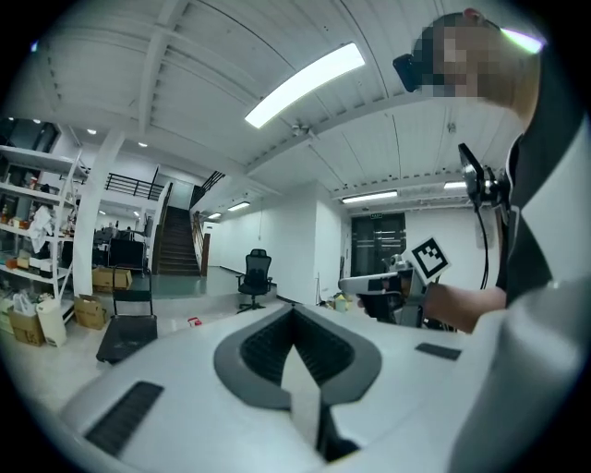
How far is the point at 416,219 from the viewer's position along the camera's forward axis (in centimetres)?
360.8

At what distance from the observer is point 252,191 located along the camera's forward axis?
3.91m

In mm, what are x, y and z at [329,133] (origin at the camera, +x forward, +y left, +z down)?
(1539, -466, -1350)

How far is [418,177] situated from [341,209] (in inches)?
92.76

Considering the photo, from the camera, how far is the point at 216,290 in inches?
101.96

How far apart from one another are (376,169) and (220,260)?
6.43 meters

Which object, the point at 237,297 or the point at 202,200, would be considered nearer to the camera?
the point at 237,297

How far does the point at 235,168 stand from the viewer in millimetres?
2535

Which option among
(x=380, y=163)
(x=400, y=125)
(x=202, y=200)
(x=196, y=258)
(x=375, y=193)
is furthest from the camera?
(x=202, y=200)

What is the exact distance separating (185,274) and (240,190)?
2.94 m

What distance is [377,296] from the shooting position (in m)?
0.22

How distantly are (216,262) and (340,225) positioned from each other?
524.1 centimetres

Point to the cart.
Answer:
(125,334)

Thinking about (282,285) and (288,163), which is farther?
(282,285)

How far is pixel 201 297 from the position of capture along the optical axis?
208.4 cm

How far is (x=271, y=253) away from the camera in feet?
12.11

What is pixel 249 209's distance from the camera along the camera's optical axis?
185.42 inches

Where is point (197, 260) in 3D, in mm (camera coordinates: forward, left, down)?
(3953, 3098, 769)
